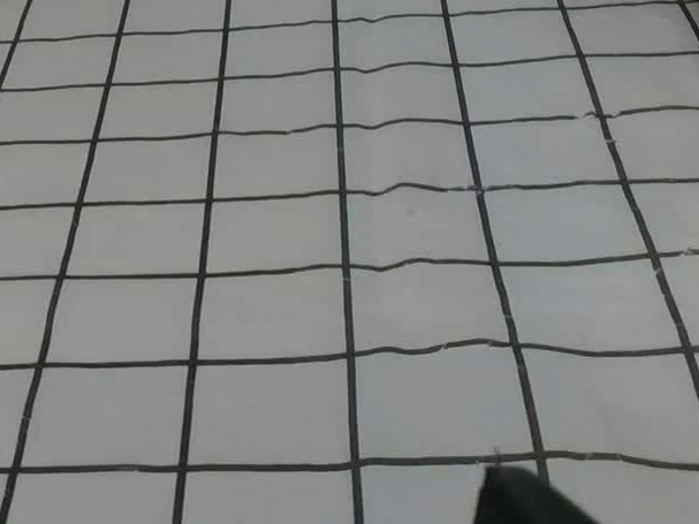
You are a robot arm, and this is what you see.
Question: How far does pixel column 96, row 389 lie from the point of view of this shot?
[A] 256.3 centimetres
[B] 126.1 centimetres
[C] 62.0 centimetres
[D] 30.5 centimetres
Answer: [D] 30.5 centimetres

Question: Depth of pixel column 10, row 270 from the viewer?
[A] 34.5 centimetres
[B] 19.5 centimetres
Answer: [A] 34.5 centimetres

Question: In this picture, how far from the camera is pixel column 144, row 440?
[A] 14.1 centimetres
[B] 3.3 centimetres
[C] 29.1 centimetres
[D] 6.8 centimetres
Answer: [C] 29.1 centimetres

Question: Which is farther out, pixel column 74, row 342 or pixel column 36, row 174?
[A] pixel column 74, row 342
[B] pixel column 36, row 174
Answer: [B] pixel column 36, row 174

